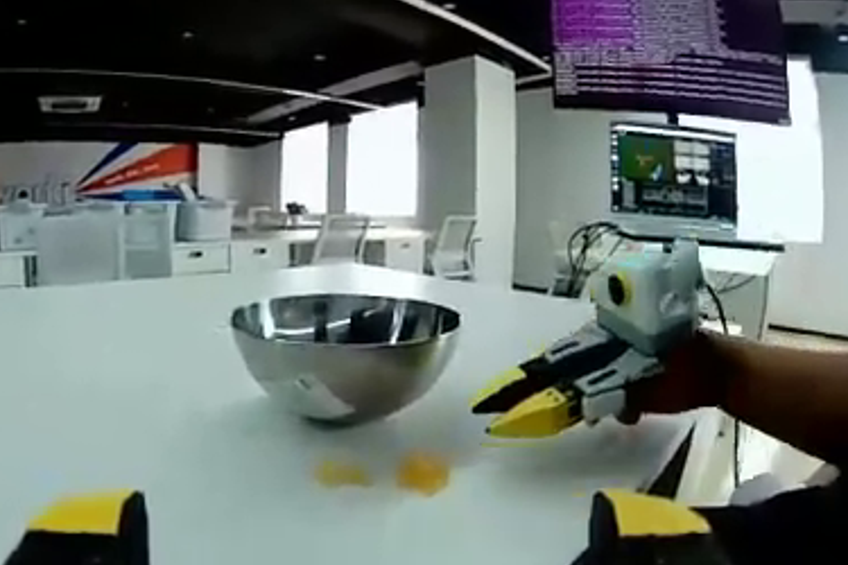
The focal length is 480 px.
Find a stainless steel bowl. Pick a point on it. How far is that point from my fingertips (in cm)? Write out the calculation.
Where the fingertips would meet: at (361, 455), depth: about 12.4 cm
Stainless steel bowl: at (344, 351), depth: about 31.9 cm
Forward = object depth - fingertip depth = 31.9 - 12.4 = 19.5 cm
Right of the fingertips: about -1.5 cm
Down from the fingertips: about 0.4 cm
Total distance = sqrt(forward^2 + right^2 + down^2) = sqrt(19.5^2 + (-1.5)^2 + 0.4^2) = 19.6 cm
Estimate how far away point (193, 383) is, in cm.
46.8
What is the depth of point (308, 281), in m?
1.190
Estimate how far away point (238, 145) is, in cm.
627.0
